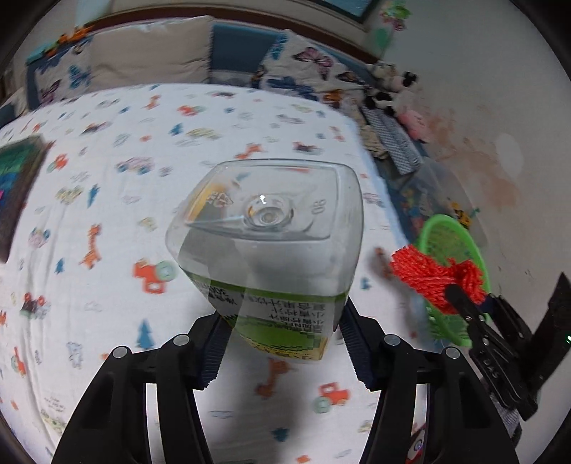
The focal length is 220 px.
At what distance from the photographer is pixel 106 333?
0.468 feet

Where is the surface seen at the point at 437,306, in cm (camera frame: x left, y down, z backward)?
(-16.3, 6.8, -18.7)

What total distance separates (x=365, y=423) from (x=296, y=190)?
27.6 centimetres

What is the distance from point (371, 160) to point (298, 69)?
772 millimetres

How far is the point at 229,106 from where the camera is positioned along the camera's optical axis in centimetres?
33.9

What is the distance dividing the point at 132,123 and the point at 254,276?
367 mm

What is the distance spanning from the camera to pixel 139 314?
165 mm

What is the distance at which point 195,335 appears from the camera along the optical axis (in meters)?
0.079

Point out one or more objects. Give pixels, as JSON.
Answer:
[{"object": "dark picture book", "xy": [18, 189]}, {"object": "clear plastic bottle", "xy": [271, 243]}]

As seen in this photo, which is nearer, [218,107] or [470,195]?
[218,107]

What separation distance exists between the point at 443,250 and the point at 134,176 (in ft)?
2.063

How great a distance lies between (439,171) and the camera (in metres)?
0.839

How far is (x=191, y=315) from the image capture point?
0.184 metres

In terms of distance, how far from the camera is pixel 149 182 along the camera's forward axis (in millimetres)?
224

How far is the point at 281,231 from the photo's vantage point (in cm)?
5.8

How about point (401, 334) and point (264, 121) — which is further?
point (264, 121)

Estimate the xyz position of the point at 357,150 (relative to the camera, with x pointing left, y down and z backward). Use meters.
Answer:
(-0.151, -0.194, -0.413)

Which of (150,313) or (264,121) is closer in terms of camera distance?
(150,313)
